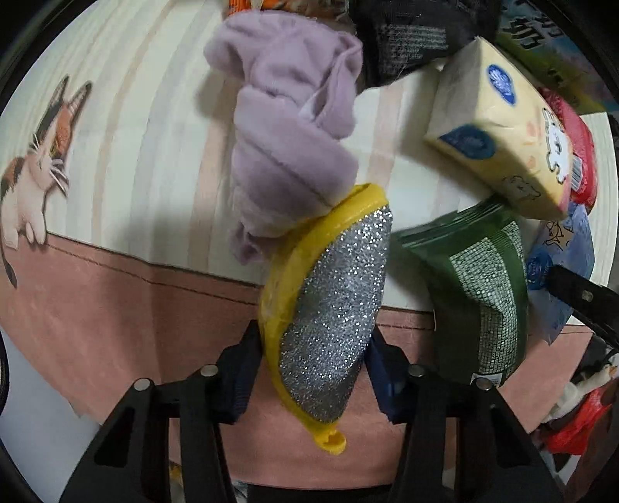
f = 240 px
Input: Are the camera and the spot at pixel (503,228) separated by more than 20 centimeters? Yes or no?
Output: no
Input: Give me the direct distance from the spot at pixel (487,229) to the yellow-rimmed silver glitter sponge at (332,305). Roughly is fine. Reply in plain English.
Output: It's about 8 centimeters.
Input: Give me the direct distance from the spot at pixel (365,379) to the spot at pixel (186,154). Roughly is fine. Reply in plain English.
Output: About 15 centimeters.
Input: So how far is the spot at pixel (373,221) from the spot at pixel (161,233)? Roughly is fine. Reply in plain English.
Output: My estimate is 9 centimeters.
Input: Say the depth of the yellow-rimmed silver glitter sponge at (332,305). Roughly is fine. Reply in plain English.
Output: Approximately 8 centimeters.
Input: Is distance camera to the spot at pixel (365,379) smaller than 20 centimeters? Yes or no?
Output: yes
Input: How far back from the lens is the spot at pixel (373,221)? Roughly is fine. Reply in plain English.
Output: 8 centimeters from the camera.
